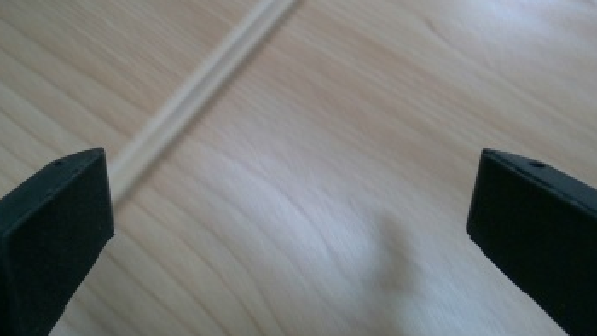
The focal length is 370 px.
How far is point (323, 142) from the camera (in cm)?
13.8
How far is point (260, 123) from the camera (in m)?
0.142
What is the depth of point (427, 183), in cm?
13.1
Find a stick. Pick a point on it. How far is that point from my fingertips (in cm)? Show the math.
Where the fingertips would meet: pixel (284, 161), depth ≈ 11.2 cm
Stick: pixel (227, 63), depth ≈ 15.2 cm
Ahead = object depth - fingertip depth = 15.2 - 11.2 = 4.0 cm
Right of the fingertips ≈ -2.0 cm
Down from the fingertips ≈ -3.8 cm
Straight-line distance = sqrt(ahead^2 + right^2 + down^2) = sqrt(4.0^2 + (-2.0)^2 + (-3.8)^2) = 5.9 cm
